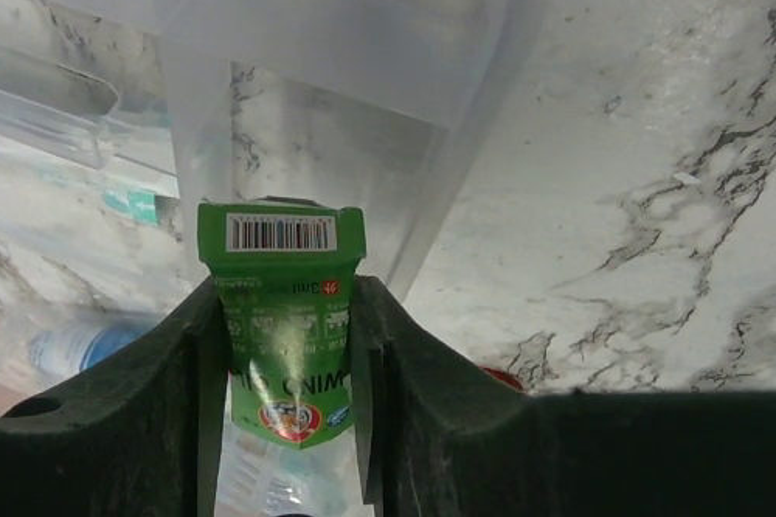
how much distance between gripper fingers and the green packet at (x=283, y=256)

3.1cm

